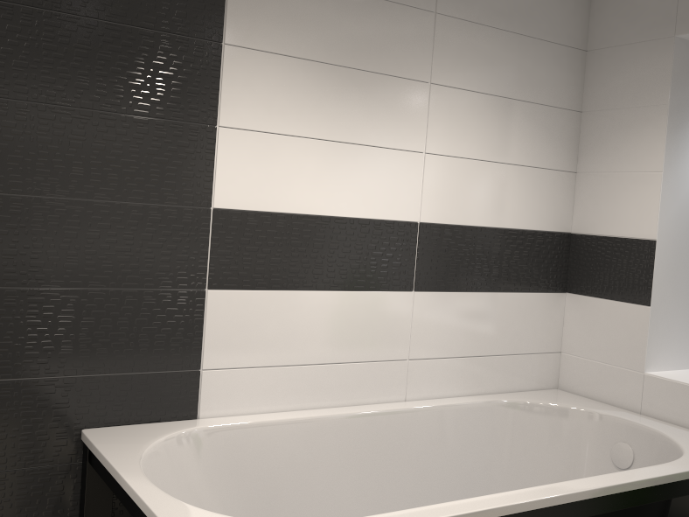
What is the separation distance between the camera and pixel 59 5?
2.32 m

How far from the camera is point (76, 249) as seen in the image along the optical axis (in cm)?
242

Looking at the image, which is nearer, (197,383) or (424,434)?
(197,383)

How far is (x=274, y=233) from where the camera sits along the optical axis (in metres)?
2.78

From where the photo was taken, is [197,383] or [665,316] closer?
[197,383]

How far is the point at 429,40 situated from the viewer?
3075mm

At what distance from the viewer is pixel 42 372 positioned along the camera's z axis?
2396mm

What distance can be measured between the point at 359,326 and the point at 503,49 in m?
1.34

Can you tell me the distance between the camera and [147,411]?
259 cm

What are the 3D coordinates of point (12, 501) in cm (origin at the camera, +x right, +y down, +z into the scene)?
(-102, 75, 239)

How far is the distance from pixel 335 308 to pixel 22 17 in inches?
57.4

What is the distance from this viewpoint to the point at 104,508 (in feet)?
8.09

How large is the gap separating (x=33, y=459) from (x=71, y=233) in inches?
28.0

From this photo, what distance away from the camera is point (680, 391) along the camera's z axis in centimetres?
312

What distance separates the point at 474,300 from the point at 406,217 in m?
0.52

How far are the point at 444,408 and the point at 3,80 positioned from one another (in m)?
2.03

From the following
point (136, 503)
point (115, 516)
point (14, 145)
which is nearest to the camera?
point (136, 503)

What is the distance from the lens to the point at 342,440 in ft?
9.52

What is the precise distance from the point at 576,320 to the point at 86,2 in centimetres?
246

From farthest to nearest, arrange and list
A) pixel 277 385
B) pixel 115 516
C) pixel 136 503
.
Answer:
pixel 277 385
pixel 115 516
pixel 136 503

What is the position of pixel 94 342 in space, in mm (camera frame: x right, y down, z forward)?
(-798, 268, 2474)

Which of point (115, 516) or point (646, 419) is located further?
point (646, 419)

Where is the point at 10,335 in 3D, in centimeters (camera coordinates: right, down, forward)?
(-101, 23, 234)
